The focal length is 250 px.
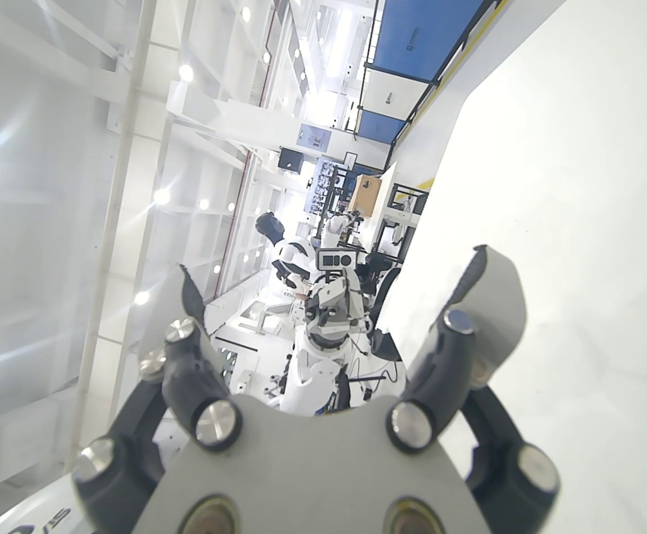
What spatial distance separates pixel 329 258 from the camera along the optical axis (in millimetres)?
399

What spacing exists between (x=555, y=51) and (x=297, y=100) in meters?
6.138

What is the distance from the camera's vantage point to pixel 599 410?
6.55 inches

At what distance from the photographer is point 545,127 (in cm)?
26.1

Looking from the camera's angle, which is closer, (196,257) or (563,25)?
(563,25)

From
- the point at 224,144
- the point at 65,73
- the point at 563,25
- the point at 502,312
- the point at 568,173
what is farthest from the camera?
the point at 224,144

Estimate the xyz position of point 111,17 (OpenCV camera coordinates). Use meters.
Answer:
(-2.416, -2.867, 2.717)

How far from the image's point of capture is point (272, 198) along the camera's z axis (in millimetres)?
5643

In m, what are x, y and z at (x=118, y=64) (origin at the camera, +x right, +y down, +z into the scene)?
(-2.512, -2.496, 2.984)

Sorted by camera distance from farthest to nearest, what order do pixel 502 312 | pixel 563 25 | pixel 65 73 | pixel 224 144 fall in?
pixel 224 144 → pixel 65 73 → pixel 563 25 → pixel 502 312

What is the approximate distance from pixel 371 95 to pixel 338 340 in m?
4.669

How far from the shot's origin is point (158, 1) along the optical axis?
278.9 cm

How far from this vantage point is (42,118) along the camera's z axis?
2550mm

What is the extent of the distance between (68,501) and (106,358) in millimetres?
4447

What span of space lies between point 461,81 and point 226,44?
3.564 metres

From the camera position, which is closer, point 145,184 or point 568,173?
point 568,173

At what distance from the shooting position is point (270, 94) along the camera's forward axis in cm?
452.0

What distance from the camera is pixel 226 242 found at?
554.0 centimetres

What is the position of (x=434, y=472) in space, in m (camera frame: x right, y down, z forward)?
(0.024, 0.043, 0.056)

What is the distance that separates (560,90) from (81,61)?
4.296 m

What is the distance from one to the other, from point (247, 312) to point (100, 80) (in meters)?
4.461

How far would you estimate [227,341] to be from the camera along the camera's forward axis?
17.694 feet

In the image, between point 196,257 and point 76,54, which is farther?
point 196,257
